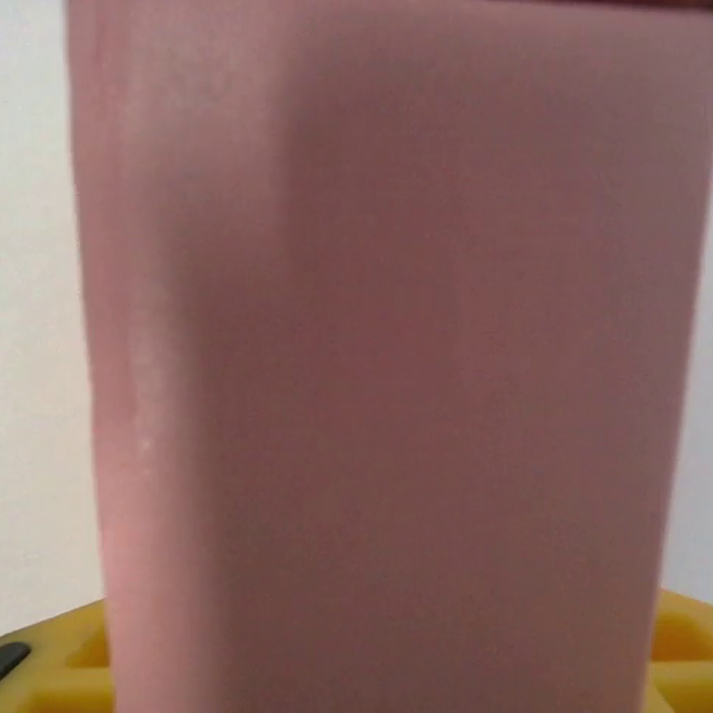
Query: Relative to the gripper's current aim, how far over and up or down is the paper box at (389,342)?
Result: Correction is 0.1 cm to the left and 5.4 cm up.
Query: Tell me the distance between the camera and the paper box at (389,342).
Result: 4.6 cm, roughly.
